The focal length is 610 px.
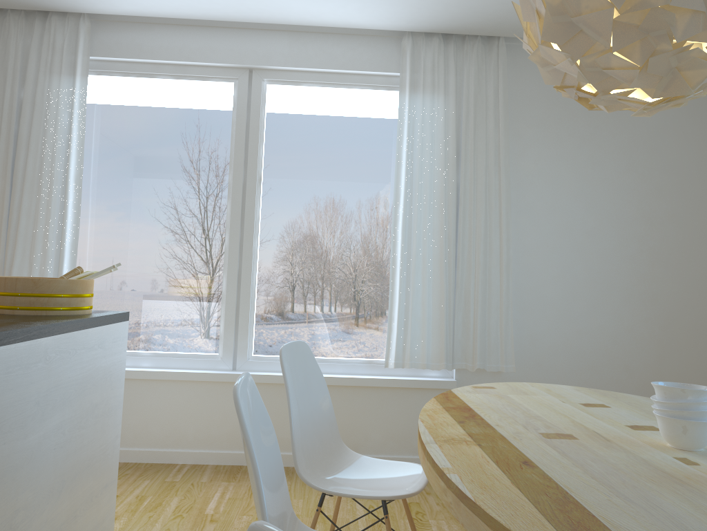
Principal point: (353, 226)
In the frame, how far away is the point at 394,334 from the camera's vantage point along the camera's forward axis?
146 inches

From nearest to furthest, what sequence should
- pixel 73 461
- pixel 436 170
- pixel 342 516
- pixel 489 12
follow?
pixel 73 461 → pixel 342 516 → pixel 489 12 → pixel 436 170

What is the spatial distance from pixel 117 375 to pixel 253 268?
137 centimetres

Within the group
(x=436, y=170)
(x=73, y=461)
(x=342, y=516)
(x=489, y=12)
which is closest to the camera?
(x=73, y=461)

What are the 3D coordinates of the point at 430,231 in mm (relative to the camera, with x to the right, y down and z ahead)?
(472, 31, 3749)

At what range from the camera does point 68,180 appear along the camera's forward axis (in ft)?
12.1

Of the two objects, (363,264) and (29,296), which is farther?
(363,264)

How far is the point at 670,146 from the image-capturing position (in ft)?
13.0

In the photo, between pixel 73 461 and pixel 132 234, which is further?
pixel 132 234

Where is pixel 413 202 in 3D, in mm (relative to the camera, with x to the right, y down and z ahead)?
(375, -148, 3791)

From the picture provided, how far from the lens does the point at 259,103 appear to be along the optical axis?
3926mm

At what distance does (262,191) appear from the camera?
12.8 feet

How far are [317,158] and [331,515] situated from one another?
2090 mm

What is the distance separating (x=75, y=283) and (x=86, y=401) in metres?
0.45

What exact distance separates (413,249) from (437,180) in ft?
1.48

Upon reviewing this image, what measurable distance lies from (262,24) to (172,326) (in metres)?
1.99

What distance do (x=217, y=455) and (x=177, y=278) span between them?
1097 mm

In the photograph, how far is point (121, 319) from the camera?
261cm

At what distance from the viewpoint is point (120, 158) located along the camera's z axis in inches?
153

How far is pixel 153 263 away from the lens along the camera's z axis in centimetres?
384

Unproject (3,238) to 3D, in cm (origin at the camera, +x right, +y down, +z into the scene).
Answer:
(-208, 7, 363)

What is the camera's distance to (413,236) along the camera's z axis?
12.3 ft
